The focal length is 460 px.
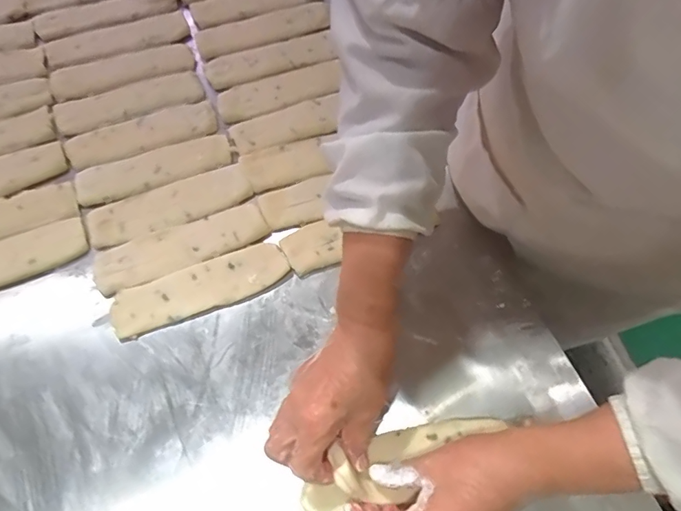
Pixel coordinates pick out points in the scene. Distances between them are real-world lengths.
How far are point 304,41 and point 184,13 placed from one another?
18.7 cm

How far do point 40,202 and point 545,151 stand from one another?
554 mm

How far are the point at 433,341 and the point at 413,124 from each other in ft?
0.854

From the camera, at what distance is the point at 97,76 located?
618 mm

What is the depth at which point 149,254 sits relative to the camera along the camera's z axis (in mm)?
525

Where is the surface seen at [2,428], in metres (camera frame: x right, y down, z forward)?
(-0.331, 0.169, 0.450)

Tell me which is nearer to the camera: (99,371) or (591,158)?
(591,158)

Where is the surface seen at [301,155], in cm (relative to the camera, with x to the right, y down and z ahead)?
(-5.0, -12.8, 58.9)

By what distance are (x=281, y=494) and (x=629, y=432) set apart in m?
0.304

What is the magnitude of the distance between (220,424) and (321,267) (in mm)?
195

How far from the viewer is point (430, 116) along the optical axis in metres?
0.344

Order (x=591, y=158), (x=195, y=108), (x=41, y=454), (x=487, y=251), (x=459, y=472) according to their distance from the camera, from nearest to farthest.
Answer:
(x=591, y=158) < (x=459, y=472) < (x=41, y=454) < (x=487, y=251) < (x=195, y=108)

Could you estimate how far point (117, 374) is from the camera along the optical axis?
477 millimetres

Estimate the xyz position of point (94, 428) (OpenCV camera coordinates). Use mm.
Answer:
(-246, 173, 461)

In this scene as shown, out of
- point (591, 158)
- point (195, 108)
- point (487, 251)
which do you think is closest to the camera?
point (591, 158)

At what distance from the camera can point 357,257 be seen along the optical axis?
35.4 centimetres

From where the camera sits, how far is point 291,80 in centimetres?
63.8

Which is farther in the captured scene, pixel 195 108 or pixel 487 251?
pixel 195 108

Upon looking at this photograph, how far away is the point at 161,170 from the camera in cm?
56.3

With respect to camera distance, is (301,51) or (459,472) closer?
(459,472)

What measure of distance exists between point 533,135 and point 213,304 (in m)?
0.358

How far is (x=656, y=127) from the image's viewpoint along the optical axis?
0.723ft

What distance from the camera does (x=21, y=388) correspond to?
462 millimetres
